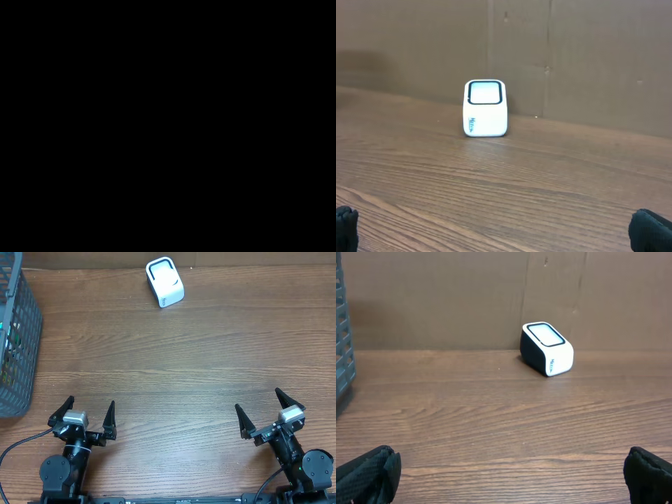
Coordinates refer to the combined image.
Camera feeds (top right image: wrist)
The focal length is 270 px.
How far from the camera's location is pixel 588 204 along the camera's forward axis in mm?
381

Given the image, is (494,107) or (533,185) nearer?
(533,185)

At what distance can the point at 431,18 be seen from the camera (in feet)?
2.220

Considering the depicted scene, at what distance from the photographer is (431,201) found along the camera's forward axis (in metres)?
0.382

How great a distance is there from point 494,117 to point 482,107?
0.102 ft

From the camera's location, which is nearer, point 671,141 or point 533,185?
point 533,185

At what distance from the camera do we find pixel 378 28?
0.757 meters

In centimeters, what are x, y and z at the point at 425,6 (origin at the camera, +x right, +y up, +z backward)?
(-19.8, 30.1, -66.9)

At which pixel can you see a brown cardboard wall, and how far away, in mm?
(613, 49), 538 mm

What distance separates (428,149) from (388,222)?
0.604 feet

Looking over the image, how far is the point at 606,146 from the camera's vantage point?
0.528m

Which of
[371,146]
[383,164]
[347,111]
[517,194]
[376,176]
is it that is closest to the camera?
[517,194]

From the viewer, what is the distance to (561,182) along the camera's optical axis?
424 millimetres

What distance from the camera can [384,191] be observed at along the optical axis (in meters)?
0.400

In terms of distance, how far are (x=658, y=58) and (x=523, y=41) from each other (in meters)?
0.276

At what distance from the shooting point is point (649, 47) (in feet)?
1.679

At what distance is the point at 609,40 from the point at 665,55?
105 millimetres

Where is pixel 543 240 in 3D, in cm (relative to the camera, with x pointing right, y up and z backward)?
(4.7, -13.7, -32.2)
